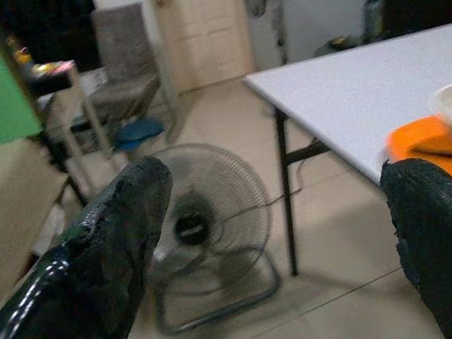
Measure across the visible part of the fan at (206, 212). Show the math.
Real size ~ 51.1 cm
Edge pixels: (197, 144), (220, 317)
Apparent size = sqrt((220 - 197)**2 + (317 - 144)**2) = 175 px
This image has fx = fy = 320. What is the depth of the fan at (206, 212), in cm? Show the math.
Distance = focal length * real size / apparent size = 320 * 51.1 / 175 = 93.4 cm
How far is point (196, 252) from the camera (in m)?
0.88
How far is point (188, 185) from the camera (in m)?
0.89
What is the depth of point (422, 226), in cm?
7.7
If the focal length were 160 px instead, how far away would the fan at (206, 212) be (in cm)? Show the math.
Distance = focal length * real size / apparent size = 160 * 51.1 / 175 = 46.7 cm
